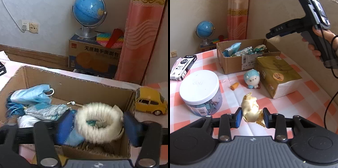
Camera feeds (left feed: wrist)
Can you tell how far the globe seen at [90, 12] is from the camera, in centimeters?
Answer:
Estimated at 89.3 cm.
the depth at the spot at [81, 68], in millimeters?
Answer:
1090 mm, roughly.
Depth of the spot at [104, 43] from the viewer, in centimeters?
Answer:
97.1 cm or so.
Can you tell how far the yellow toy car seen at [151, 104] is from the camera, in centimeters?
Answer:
I'd say 32.5 cm.
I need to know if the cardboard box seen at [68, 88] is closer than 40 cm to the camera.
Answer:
yes
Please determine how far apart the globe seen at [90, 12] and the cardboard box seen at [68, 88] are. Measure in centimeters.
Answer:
Somewhere around 70.9 cm.
